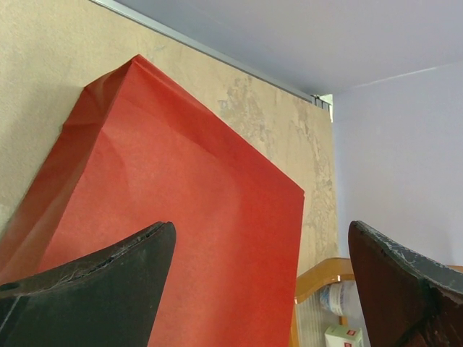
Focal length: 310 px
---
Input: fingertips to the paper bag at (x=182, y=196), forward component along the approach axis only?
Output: 2.2 inches
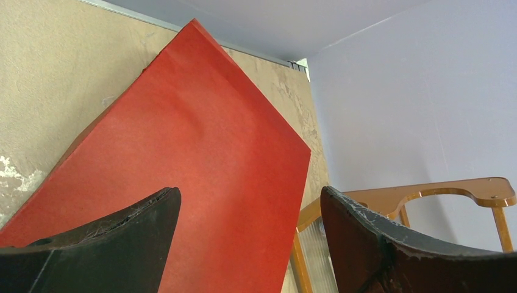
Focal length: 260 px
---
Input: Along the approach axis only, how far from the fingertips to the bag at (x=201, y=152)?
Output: 3.7 inches
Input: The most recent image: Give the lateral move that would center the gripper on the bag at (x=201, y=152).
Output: left: 2.1 inches
